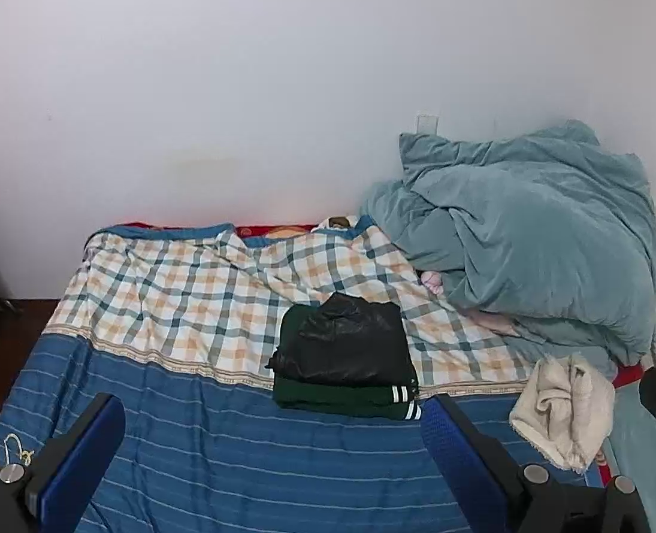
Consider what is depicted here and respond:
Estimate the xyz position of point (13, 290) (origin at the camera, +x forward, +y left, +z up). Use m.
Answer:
(1.415, 1.647, -0.107)

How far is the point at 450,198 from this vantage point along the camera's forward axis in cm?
101.5

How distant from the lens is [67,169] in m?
1.13

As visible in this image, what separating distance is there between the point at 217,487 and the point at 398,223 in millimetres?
857

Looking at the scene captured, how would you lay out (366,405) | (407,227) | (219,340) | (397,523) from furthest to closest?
(407,227)
(219,340)
(366,405)
(397,523)

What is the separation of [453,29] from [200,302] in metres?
1.18

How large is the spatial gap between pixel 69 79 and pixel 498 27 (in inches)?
58.60

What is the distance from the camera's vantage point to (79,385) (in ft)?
2.35

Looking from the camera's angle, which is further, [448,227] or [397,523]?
[448,227]

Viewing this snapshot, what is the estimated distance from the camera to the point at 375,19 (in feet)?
3.13

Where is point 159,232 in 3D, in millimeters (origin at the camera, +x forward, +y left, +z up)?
(1233, 607, 129)

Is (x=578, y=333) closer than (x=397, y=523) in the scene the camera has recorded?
No

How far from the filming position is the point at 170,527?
0.50 meters

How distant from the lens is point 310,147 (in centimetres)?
120.1

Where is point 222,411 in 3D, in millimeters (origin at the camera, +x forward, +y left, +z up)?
(735, 224, -318)

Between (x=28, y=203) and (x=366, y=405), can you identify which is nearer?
(x=366, y=405)

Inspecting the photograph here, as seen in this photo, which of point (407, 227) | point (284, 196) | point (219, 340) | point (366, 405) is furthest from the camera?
point (284, 196)

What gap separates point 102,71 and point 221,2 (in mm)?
469

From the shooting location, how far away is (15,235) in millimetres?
1246

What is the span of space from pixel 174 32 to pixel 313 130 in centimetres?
57.2

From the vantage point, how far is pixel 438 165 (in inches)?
45.69

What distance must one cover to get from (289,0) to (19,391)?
1350 millimetres

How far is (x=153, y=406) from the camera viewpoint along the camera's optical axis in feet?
2.35
